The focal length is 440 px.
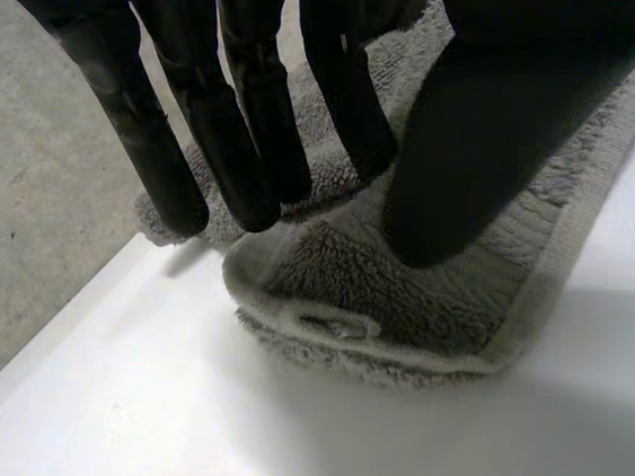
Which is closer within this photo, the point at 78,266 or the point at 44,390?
the point at 44,390

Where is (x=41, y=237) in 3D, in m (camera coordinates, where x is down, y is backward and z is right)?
(-0.001, -0.534, -0.334)

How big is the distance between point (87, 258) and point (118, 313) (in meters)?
0.247

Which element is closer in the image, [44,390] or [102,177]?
[44,390]

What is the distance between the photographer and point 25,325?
1.722 ft

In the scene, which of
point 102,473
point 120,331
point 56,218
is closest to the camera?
point 102,473

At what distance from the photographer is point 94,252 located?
0.566 m

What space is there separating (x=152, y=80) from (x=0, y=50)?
0.555ft

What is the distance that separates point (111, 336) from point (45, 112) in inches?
14.01

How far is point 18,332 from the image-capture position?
0.521 meters

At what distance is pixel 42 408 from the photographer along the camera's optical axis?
31.2 centimetres

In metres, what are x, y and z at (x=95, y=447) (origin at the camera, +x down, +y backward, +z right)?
(0.105, -0.220, -0.111)

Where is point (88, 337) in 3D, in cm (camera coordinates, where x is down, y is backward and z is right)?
(8.2, -36.1, -18.7)

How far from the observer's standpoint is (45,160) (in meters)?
0.535

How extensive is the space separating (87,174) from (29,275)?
0.141 m

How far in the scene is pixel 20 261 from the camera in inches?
20.57

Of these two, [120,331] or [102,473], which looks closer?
[102,473]

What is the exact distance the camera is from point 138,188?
0.595 m

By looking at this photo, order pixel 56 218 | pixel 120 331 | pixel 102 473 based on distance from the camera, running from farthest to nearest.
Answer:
pixel 56 218
pixel 120 331
pixel 102 473

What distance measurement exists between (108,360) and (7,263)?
0.317 metres

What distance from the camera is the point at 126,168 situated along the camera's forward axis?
0.588 metres

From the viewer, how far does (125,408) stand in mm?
228

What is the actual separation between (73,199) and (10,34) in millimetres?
200
